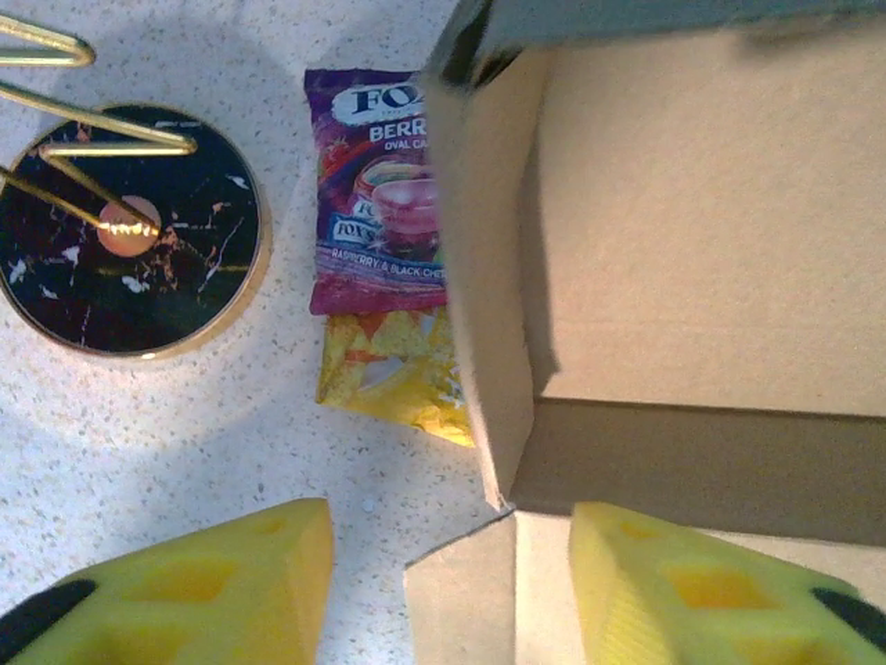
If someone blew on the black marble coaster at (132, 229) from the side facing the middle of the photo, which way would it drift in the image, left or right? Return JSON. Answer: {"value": "left"}
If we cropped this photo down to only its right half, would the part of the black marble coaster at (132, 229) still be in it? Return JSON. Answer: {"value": "no"}
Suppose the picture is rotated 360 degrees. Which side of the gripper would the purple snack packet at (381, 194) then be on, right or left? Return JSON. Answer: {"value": "left"}
